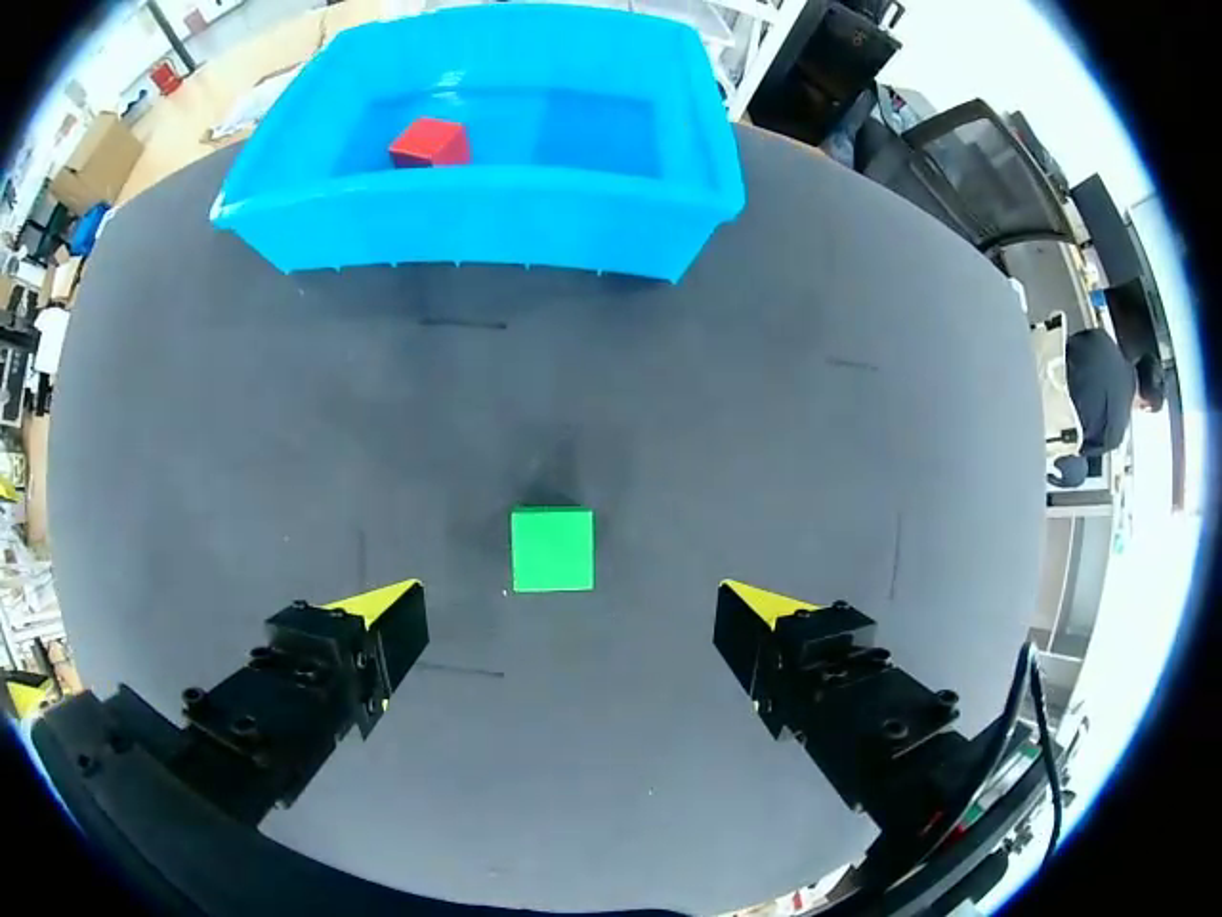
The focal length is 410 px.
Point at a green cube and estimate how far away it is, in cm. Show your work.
Position in the image: (548, 535)
Edge pixels: (510, 549), (592, 549)
Size in pixels = 592 - 510 = 82 px
Real size ~ 2.9 cm
Depth = focal length * real size / size in pixels = 410 * 2.9 / 82 = 14.5 cm
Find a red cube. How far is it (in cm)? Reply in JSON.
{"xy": [434, 142], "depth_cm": 14.4}
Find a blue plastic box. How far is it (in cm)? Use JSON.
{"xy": [604, 153], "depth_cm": 18.3}
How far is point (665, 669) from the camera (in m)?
0.164
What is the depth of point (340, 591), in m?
0.152
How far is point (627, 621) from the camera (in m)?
0.165
